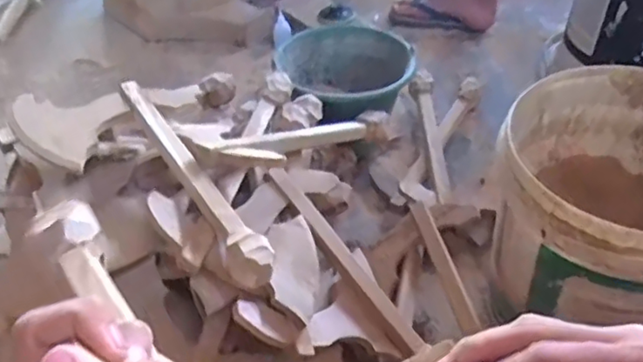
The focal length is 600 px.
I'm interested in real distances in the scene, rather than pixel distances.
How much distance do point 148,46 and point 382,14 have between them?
601 millimetres

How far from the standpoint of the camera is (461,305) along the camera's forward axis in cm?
87.3

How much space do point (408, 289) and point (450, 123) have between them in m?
0.459

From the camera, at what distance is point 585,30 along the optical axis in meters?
1.148

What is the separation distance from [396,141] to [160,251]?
56.2 cm

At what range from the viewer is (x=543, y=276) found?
70.2 cm

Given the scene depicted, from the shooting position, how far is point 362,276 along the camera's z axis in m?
0.816

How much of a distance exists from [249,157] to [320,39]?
48.7cm

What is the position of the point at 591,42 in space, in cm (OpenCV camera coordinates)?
(51.8, -26.7, 114.5)

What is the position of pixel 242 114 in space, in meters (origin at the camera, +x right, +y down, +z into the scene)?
(-0.132, -0.111, 0.998)

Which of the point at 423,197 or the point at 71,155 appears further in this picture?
the point at 423,197

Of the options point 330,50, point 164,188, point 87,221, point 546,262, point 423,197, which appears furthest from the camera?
point 330,50

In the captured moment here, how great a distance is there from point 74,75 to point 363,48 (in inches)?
27.85

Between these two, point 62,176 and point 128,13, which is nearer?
point 62,176

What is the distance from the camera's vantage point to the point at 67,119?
0.793 meters

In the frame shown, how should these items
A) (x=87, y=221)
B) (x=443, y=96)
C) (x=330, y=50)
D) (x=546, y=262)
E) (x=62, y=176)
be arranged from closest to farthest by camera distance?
(x=87, y=221), (x=546, y=262), (x=62, y=176), (x=330, y=50), (x=443, y=96)

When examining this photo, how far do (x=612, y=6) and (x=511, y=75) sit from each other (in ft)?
1.020

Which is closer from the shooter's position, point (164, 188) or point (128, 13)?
point (164, 188)

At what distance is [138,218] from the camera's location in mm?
802

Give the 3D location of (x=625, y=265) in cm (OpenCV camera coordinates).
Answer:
(30.3, 8.5, 59.5)

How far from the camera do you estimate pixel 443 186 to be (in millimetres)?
1026

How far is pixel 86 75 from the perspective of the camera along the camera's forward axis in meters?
1.413

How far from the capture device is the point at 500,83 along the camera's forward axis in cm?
136.0
